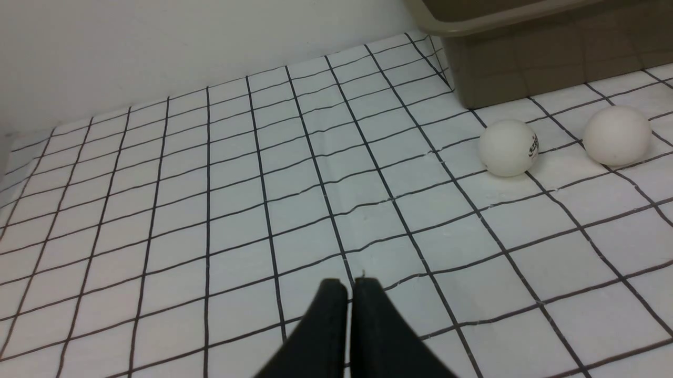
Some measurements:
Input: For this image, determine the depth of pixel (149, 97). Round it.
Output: It's 55 cm away.
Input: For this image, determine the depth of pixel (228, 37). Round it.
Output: It's 53 cm away.
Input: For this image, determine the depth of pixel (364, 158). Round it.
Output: It's 39 cm away.
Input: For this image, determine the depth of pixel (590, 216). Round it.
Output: It's 30 cm away.
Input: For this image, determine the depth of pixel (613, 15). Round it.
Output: It's 35 cm away.
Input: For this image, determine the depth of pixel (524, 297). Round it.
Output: It's 27 cm away.
